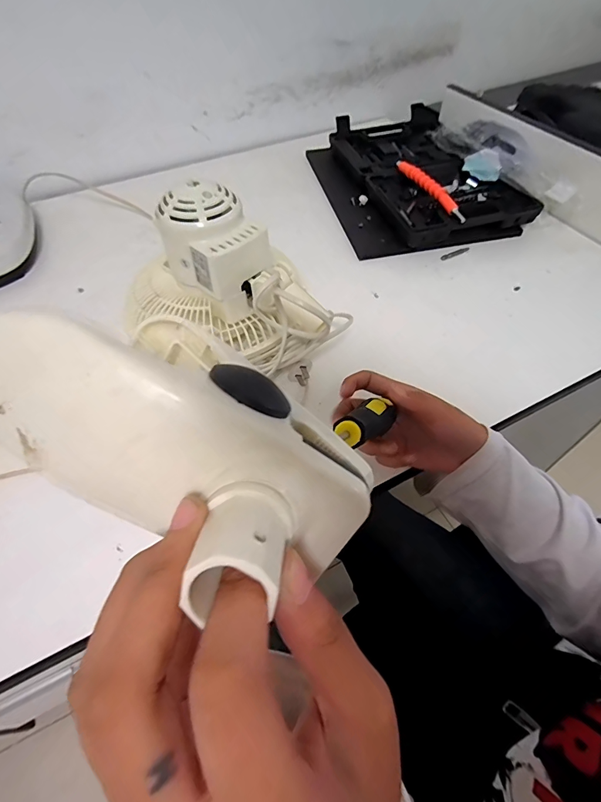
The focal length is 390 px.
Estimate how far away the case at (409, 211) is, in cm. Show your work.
Edge pixels: (346, 235), (542, 205)
Real size ≈ 32.5 cm
Apparent size = sqrt((542 - 346)^2 + (235 - 205)^2) = 198 px
Depth = focal length * real size / apparent size = 390 * 32.5 / 198 = 64.0 cm
